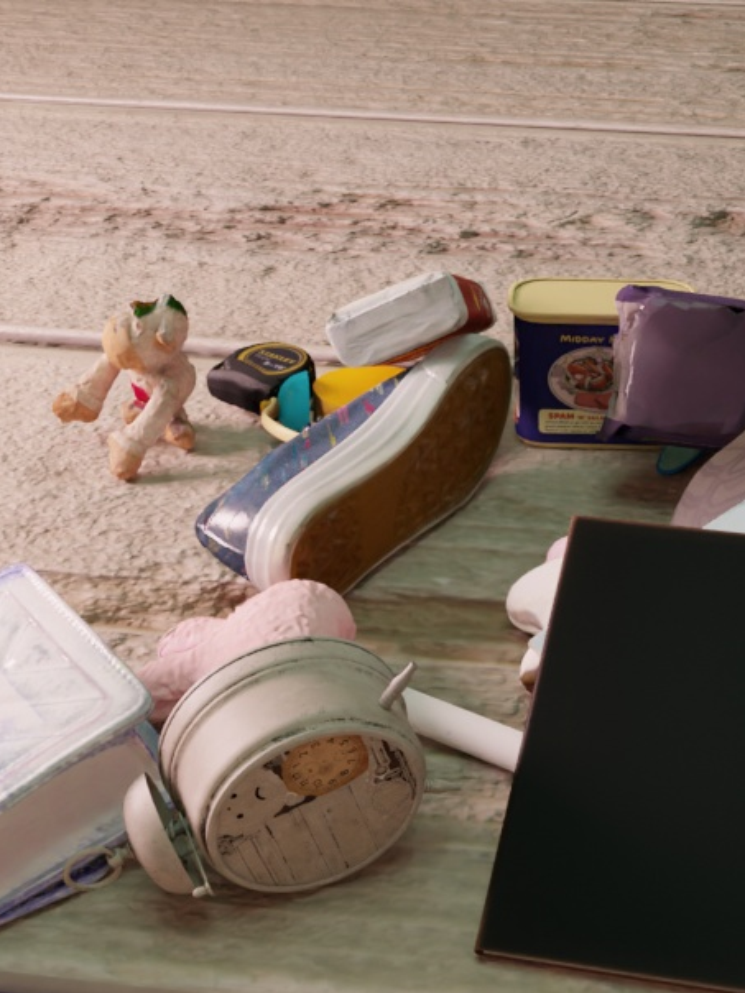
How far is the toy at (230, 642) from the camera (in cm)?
71.9
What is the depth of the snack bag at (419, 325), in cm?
94.5
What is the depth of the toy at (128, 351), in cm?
91.9
